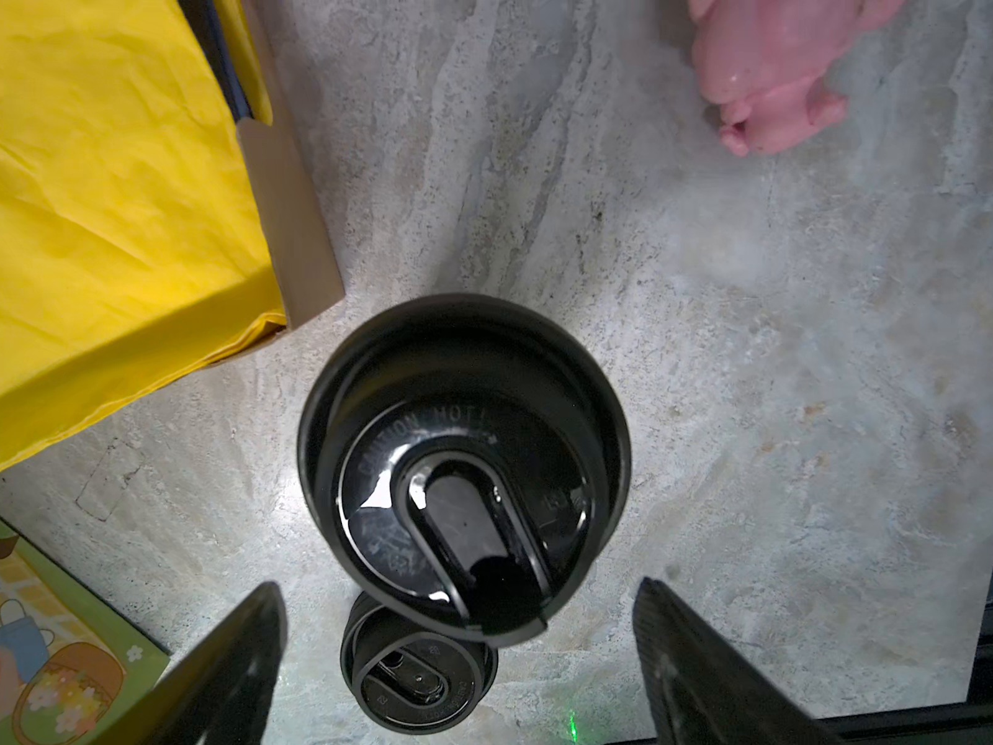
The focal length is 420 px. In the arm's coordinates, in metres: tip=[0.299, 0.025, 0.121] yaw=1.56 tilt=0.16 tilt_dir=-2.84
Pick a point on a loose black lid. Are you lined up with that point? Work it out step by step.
Loose black lid: at (419, 677)
Going straight down, the gripper lands at: (455, 568)
Offset right in the picture: about -0.023 m
Offset up in the picture: about -0.143 m
Picture right, in the arm's axes = (cos(yaw), sin(yaw)) = (cos(1.56), sin(1.56)) = (0.011, 1.000)
Picture up, in the arm's axes = (-sin(yaw), cos(yaw)) = (-1.000, 0.011)
Move = offset right * picture right + offset up * picture up = -0.023 * (0.011, 1.000) + (-0.143) * (-1.000, 0.011) = (0.143, -0.025) m
Target = tip + move = (0.299, 0.025) + (0.143, -0.025) = (0.442, 0.000) m
Length of the move = sqrt(0.143^2 + (-0.025)^2) = 0.145 m
Lined up (within 0.02 m)? 0.145 >= 0.02, so no
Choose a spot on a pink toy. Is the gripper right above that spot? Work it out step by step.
Pink toy: at (779, 70)
Going straight down, the gripper lands at: (455, 568)
Offset right in the picture: about 0.099 m
Offset up in the picture: about 0.119 m
Picture right, in the arm's axes = (cos(yaw), sin(yaw)) = (cos(1.56), sin(1.56)) = (0.011, 1.000)
Picture up, in the arm's axes = (-sin(yaw), cos(yaw)) = (-1.000, 0.011)
Move = offset right * picture right + offset up * picture up = 0.099 * (0.011, 1.000) + 0.119 * (-1.000, 0.011) = (-0.118, 0.100) m
Target = tip + move = (0.299, 0.025) + (-0.118, 0.100) = (0.181, 0.125) m
Length of the move = sqrt((-0.118)^2 + 0.100^2) = 0.155 m
Lined up (within 0.02 m)? 0.155 >= 0.02, so no
